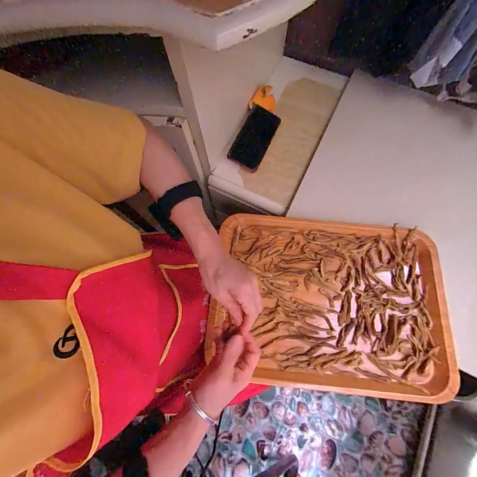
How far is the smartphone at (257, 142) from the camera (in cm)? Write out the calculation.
Opposite edges: (268, 110), (239, 165)
Real span across the line of sight ~ 15.0 cm
Apparent span = sqrt((268 - 239)**2 + (165 - 110)**2) = 62 px
Focal length ~ 230 px
Distance from the camera = focal length * real span / apparent span = 230 * 15.0 / 62 = 55.6 cm
